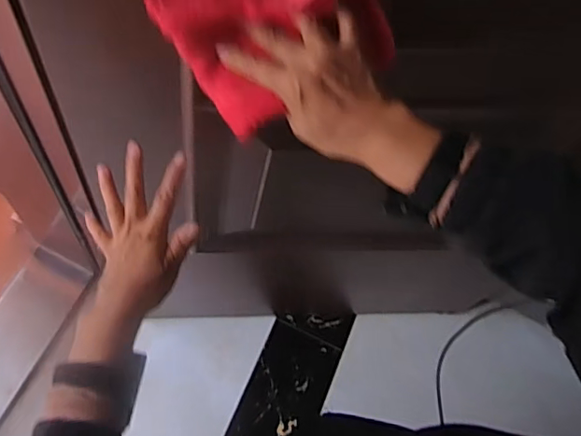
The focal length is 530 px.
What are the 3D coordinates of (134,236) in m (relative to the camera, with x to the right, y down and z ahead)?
(-0.152, 0.018, 0.509)

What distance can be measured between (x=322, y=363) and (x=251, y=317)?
224 millimetres

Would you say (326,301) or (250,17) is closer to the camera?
(250,17)

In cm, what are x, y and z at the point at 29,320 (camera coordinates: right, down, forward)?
(-71.4, 28.2, 141.5)

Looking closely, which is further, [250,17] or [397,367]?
[397,367]

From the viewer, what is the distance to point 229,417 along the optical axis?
1.36 metres

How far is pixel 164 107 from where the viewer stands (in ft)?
2.64

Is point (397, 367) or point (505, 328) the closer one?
point (505, 328)

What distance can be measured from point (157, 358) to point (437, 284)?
0.77 meters

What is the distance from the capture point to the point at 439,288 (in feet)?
4.84

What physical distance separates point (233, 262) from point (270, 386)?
13.27 inches

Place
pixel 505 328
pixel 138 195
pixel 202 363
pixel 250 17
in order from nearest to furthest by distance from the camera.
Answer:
pixel 250 17 < pixel 138 195 < pixel 505 328 < pixel 202 363

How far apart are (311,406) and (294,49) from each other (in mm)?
1162

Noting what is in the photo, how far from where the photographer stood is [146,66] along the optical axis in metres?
0.76

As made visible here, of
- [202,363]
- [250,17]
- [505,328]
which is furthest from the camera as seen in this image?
[202,363]

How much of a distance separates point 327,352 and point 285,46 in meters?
1.16

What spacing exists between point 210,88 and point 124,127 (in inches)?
14.81

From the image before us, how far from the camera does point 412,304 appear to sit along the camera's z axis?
4.937 feet

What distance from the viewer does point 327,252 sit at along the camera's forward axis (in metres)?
1.51

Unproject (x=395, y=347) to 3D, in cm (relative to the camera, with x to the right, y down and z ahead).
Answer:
(27.1, 34.0, 147.9)

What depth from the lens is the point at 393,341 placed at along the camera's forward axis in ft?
4.88

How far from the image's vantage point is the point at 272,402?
1.42m

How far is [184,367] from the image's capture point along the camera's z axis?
1.43m
